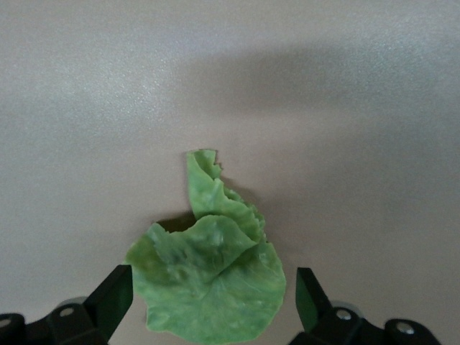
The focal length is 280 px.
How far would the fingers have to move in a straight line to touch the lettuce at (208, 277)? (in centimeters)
roughly 1.5 centimeters
